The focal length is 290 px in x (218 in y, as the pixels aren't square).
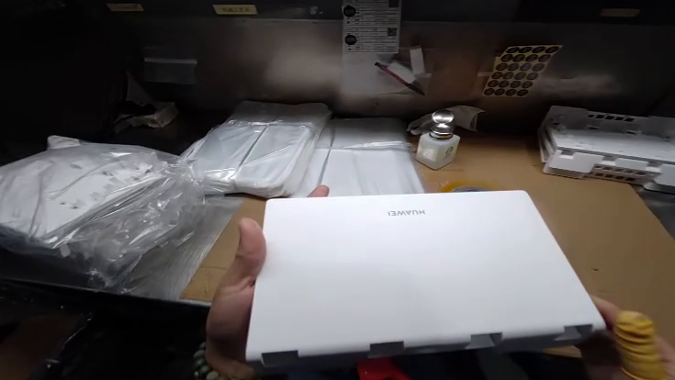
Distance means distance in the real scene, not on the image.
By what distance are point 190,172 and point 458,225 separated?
35.3cm

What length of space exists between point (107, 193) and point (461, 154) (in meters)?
0.55

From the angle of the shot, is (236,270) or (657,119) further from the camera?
(657,119)

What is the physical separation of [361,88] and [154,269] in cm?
56.2

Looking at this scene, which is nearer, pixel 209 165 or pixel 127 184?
pixel 127 184

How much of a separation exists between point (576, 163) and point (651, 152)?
0.12 meters

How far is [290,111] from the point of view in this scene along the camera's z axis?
2.085 feet

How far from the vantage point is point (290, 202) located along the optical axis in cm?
24.3

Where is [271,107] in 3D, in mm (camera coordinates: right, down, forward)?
(-150, -251, 653)

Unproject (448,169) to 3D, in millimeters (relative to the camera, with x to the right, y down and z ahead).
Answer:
(207, -51, 517)

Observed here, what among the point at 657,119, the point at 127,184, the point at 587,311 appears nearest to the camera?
the point at 587,311

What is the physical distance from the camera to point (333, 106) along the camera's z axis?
2.117 feet

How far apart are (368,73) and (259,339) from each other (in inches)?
23.92

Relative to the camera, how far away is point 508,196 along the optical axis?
0.24 meters

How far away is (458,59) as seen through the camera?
1.590 ft

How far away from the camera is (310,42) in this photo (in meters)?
0.60

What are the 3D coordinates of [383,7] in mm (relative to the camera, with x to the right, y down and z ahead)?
(72, -381, 412)

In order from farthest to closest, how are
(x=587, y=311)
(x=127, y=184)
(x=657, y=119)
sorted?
(x=657, y=119) > (x=127, y=184) > (x=587, y=311)

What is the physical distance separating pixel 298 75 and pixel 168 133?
397mm

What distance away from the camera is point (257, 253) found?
209mm

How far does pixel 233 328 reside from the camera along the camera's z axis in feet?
0.68

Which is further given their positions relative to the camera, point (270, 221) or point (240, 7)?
point (240, 7)

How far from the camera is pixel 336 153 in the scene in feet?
1.83
